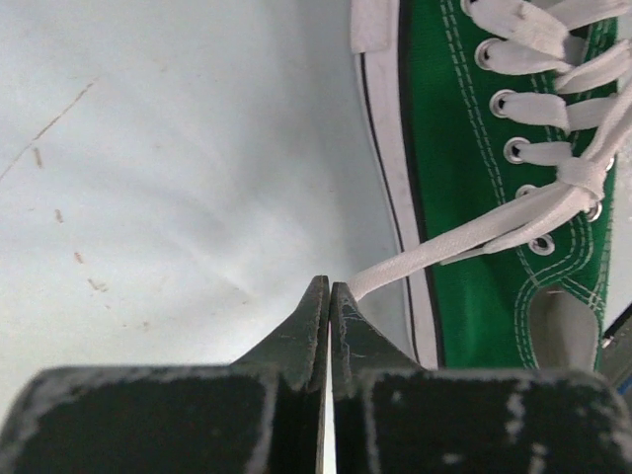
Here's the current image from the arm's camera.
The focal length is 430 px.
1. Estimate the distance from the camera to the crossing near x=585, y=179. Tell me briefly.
131 millimetres or so.
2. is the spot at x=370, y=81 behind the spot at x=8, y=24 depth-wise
Yes.
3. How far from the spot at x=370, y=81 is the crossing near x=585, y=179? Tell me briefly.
I get 81 millimetres.
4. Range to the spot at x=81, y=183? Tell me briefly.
It's roughly 142 millimetres from the lens.
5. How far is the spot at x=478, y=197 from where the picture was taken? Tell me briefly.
The spot at x=478, y=197 sits about 156 millimetres away.
